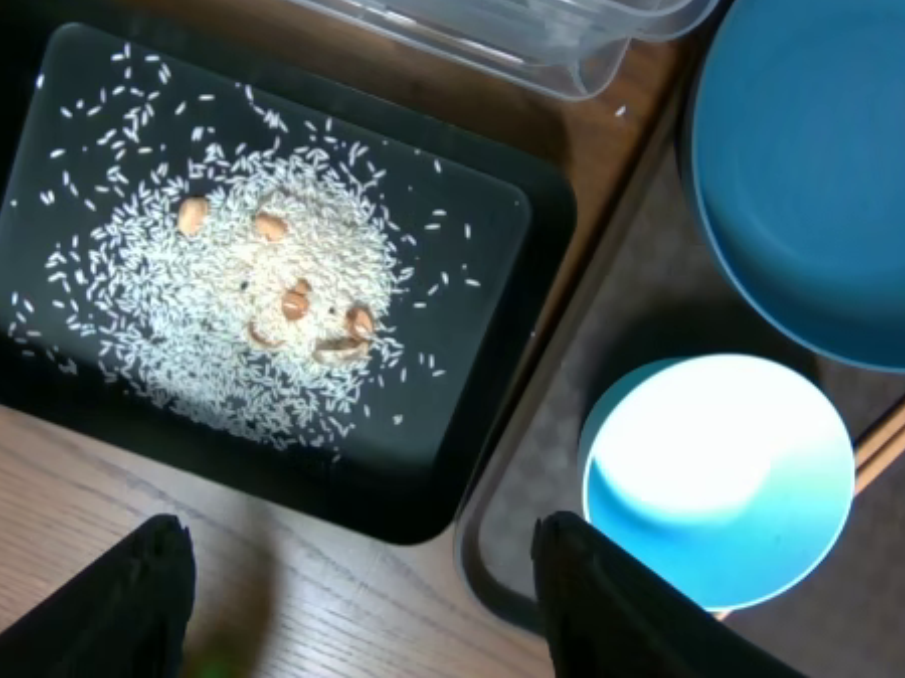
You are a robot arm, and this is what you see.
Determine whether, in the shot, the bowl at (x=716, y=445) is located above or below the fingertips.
Above.
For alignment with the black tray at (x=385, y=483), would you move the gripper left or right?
Right.
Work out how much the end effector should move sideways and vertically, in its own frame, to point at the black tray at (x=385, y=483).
Right 1.5 centimetres and down 15.3 centimetres.
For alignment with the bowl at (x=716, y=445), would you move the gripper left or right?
Right.
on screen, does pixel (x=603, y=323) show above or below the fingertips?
Above.
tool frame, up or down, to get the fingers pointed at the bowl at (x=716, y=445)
Down.
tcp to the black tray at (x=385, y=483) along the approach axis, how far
19.4 centimetres.
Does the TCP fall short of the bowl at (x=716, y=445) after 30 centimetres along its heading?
No.
